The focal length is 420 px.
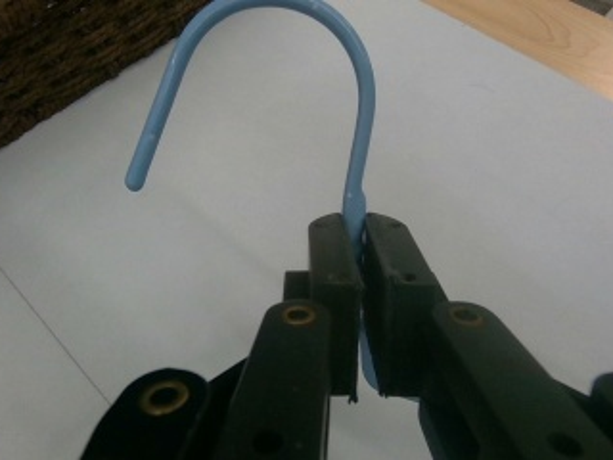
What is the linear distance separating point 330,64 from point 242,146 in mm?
80

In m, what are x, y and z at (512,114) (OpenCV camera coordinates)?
(0.119, -0.067, 0.237)

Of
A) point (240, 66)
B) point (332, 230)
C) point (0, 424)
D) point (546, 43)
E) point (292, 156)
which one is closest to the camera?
point (332, 230)

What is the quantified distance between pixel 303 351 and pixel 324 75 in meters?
0.225

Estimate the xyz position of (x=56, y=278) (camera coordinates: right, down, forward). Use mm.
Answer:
(-122, 24, 204)

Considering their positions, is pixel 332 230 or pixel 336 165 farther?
pixel 336 165

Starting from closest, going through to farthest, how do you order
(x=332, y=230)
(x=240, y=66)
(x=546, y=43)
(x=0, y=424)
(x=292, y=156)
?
(x=332, y=230)
(x=0, y=424)
(x=292, y=156)
(x=240, y=66)
(x=546, y=43)

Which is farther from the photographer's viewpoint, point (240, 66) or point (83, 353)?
point (240, 66)

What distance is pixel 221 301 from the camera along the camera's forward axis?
19.6 centimetres

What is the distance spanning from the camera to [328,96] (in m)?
0.248

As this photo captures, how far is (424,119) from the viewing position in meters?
0.237

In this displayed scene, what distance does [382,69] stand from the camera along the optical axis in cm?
25.5

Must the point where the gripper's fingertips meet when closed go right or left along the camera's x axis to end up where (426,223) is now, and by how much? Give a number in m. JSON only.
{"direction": "right", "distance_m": 0.049}

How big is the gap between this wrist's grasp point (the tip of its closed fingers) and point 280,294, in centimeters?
9.0

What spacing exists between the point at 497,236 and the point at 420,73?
11.3cm

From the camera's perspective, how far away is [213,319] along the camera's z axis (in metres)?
0.193

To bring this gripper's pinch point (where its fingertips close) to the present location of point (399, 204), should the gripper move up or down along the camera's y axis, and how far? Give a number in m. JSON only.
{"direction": "up", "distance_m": 0.022}

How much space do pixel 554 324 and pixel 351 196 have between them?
144mm

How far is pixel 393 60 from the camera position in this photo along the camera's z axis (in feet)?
0.847

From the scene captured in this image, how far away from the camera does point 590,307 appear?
7.38 inches

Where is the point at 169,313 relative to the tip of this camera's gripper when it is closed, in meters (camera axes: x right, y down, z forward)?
(-0.075, 0.030, 0.082)

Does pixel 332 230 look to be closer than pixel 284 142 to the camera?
Yes

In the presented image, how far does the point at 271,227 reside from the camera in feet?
0.695

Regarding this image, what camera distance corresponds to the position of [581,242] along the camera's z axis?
20.1 centimetres

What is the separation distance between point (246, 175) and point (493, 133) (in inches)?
5.52

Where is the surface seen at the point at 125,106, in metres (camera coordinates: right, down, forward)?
(-0.108, -0.074, 0.250)

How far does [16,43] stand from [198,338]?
174mm
